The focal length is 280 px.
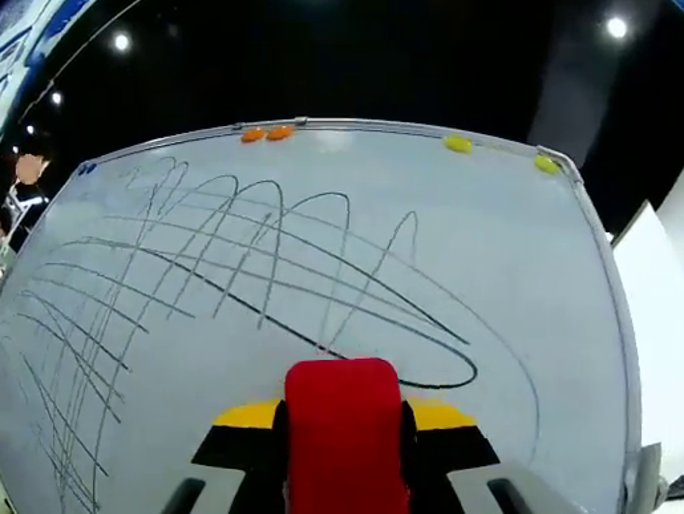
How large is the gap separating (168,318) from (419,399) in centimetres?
16.1

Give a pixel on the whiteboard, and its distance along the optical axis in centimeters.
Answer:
[525, 276], 15.7 centimeters

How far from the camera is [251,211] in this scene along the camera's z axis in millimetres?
213

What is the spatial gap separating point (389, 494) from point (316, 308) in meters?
0.104

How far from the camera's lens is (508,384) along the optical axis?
4.64 inches

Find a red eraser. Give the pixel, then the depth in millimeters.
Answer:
[343, 469], 81 millimeters

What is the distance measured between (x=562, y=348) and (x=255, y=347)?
0.597 feet

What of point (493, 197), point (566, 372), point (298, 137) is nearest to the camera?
point (566, 372)

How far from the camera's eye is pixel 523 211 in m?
0.193

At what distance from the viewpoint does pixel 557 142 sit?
128.5 cm

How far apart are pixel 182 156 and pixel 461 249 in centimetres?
33.6

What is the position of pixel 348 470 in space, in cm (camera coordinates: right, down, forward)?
(0.3, 7.7, 8.0)

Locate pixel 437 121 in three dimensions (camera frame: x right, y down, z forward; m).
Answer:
(0.506, -0.729, 1.312)

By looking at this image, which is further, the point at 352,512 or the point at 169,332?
the point at 169,332

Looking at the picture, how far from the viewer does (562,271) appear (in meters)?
0.156

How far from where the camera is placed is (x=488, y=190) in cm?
20.9

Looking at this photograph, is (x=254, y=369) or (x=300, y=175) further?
(x=300, y=175)

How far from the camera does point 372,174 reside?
0.750 ft

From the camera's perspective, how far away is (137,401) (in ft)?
0.399
